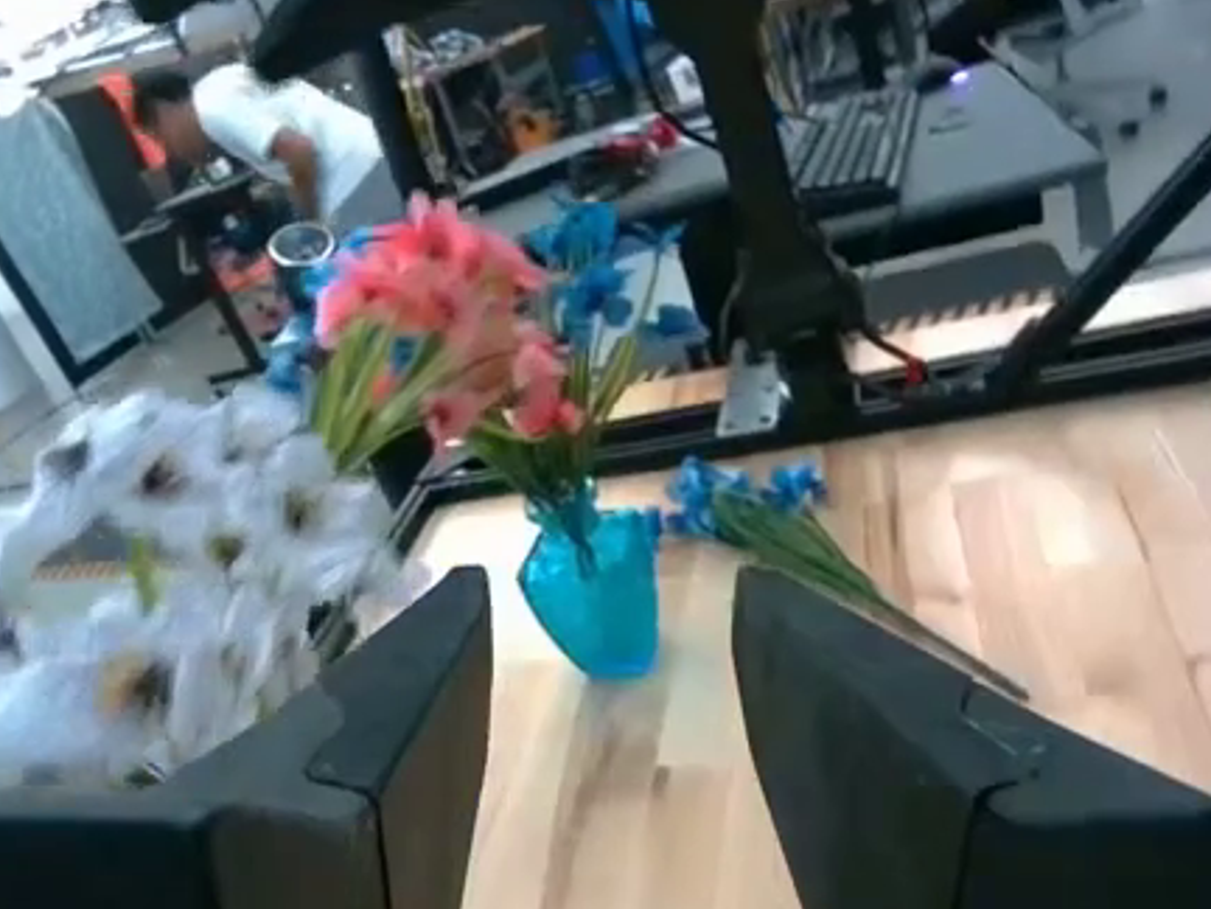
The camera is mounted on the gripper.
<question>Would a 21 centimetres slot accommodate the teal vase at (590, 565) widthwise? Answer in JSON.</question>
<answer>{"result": true}</answer>
